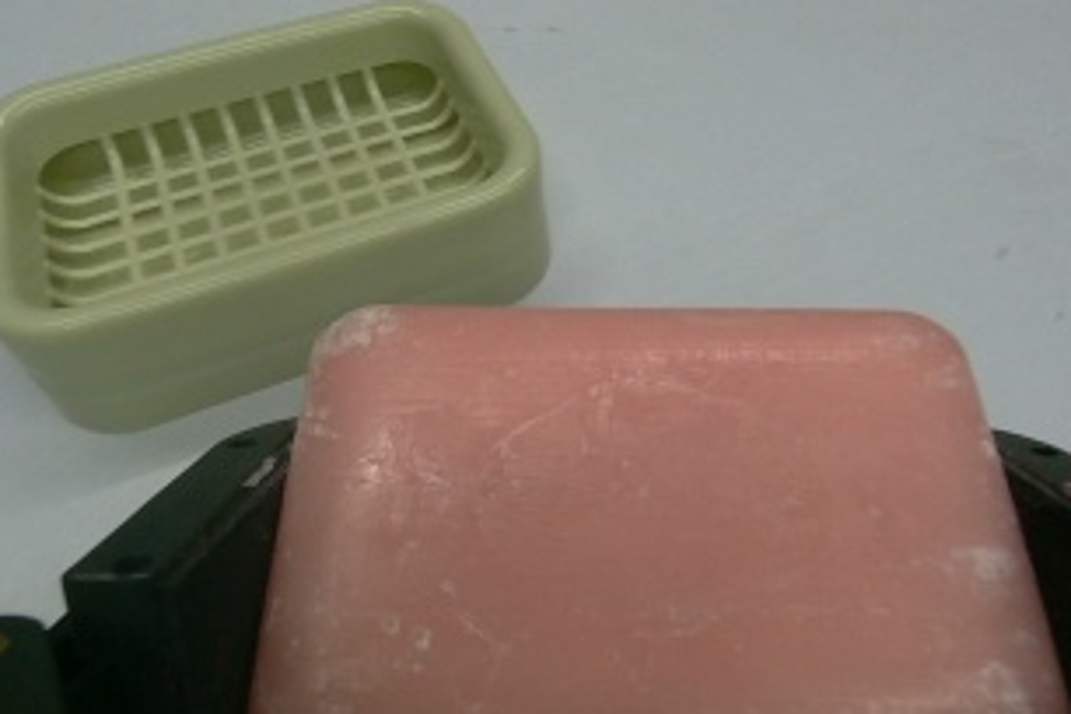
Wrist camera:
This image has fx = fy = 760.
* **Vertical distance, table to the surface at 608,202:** 0.0 cm.
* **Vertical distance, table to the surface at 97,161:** 1.6 cm.
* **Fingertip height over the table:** 4.6 cm.
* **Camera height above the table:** 14.6 cm.
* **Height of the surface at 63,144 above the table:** 2.3 cm.
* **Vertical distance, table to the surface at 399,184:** 1.6 cm.
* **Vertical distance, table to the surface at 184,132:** 1.8 cm.
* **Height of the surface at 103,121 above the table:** 2.5 cm.
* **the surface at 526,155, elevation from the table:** 3.2 cm.
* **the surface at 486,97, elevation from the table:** 3.2 cm.
